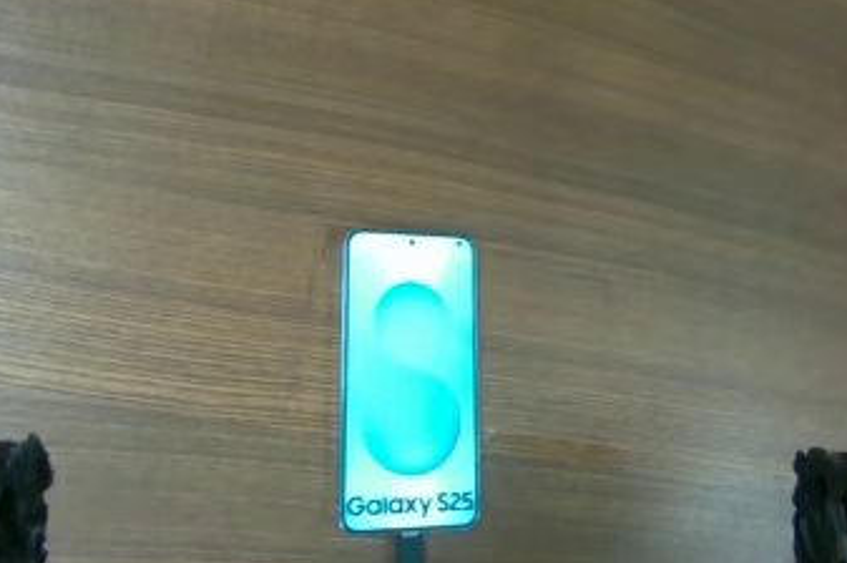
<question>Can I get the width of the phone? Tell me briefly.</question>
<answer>The physical width of the phone comes out to 70 millimeters.</answer>
